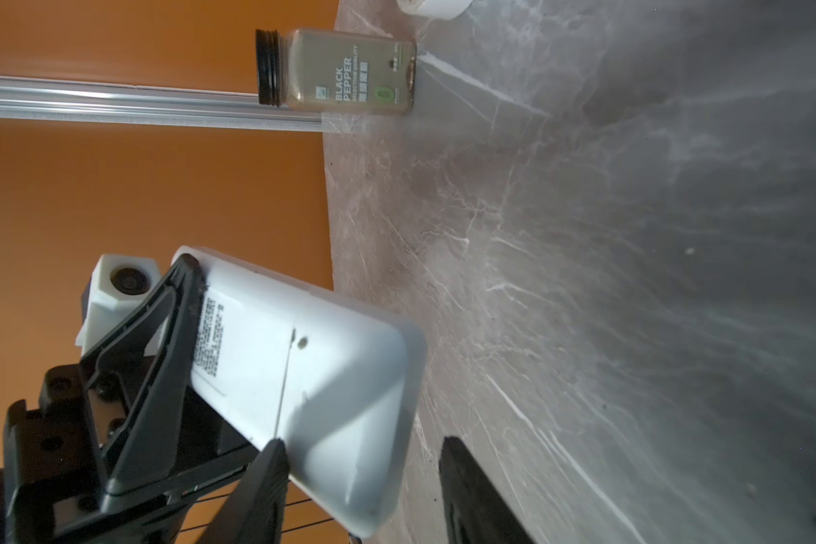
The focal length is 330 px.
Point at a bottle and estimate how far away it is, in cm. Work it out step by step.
Pixel: (320, 70)
Endpoints: (257, 66), (413, 77)
Apparent span = sqrt((413 - 257)**2 + (77 - 66)**2) = 156 px
Physical span ~ 10.4 cm
Distance from the camera = focal length * physical span / apparent span = 330 * 10.4 / 156 = 22.0 cm
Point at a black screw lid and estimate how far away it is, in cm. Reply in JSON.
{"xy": [267, 38], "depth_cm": 20.7}
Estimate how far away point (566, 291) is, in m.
0.121
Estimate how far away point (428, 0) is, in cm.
16.5
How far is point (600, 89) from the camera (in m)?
0.105
